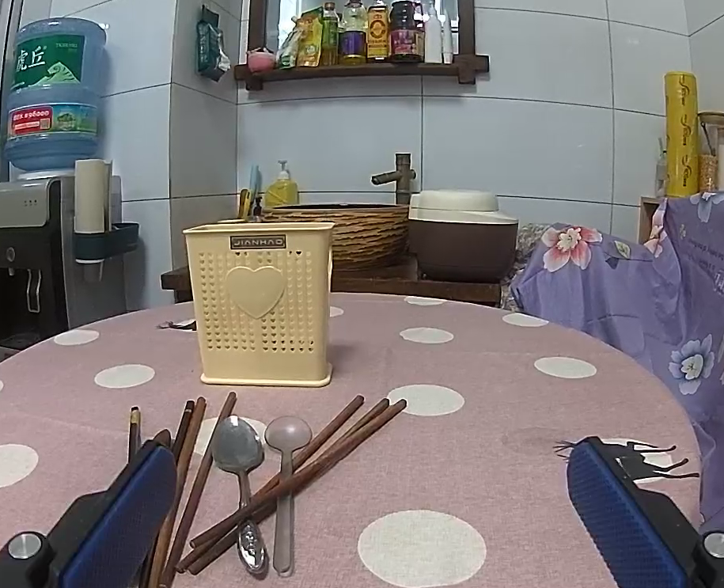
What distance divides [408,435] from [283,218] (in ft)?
2.608

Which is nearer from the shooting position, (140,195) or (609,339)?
(609,339)

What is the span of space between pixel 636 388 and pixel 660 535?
442 millimetres

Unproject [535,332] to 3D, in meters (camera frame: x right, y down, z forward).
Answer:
(0.239, 0.053, 0.642)

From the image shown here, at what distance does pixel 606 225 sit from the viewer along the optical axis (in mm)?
1351

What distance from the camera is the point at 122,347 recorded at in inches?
22.90

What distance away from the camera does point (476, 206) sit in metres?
0.950

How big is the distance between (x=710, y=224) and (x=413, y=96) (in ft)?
2.977

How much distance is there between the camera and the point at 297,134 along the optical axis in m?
1.456

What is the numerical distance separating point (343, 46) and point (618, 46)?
2.793 ft

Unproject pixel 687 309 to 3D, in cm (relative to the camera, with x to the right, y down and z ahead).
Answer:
(73.5, 3.2, 92.1)

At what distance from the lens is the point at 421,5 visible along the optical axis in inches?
48.30

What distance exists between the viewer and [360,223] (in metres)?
1.066

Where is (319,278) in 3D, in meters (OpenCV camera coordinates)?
(-0.039, -0.015, 0.449)

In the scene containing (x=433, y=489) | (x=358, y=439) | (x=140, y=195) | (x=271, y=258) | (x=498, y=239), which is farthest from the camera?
(x=140, y=195)

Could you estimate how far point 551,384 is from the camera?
46.4 cm

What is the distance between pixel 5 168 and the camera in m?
1.066

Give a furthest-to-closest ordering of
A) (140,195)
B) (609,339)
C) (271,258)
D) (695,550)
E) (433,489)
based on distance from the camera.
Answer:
(140,195)
(609,339)
(271,258)
(433,489)
(695,550)

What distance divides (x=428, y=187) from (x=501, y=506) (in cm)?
124.0

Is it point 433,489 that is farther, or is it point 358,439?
point 358,439

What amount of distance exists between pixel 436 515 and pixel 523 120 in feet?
4.327

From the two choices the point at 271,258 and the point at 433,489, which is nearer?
the point at 433,489

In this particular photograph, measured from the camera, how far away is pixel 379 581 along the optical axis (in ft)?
0.711
